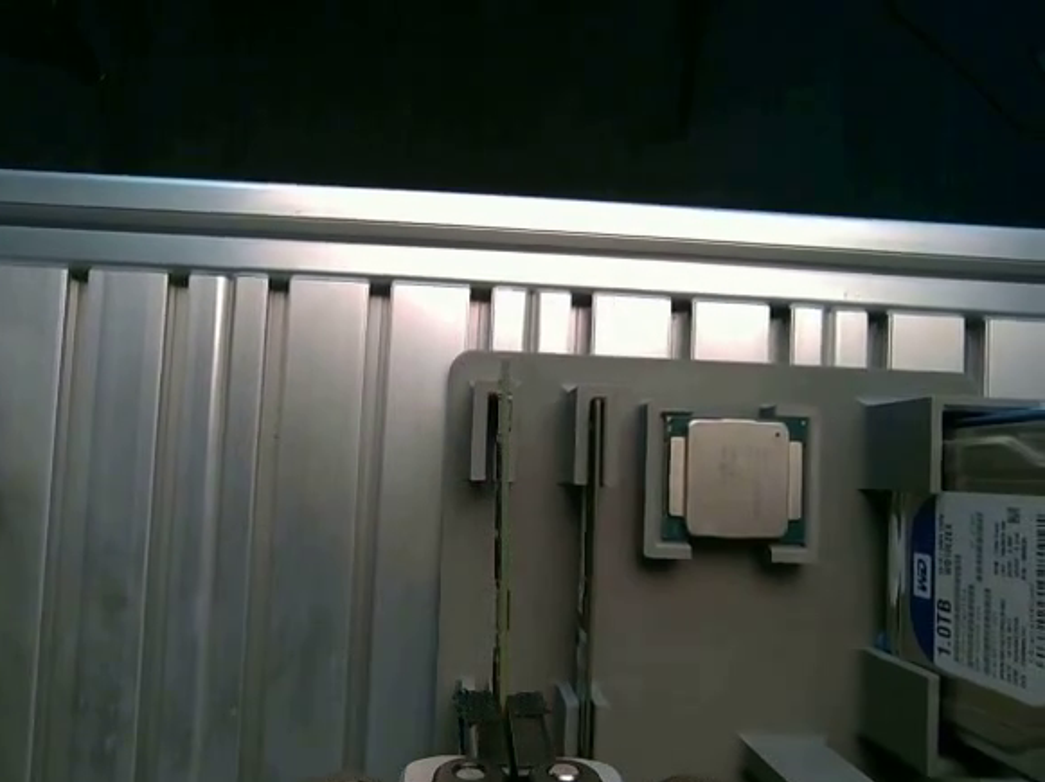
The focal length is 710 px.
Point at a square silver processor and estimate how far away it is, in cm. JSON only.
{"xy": [734, 457], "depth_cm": 25.7}
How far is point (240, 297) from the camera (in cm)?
27.7
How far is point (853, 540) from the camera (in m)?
0.271
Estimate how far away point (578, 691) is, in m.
0.256
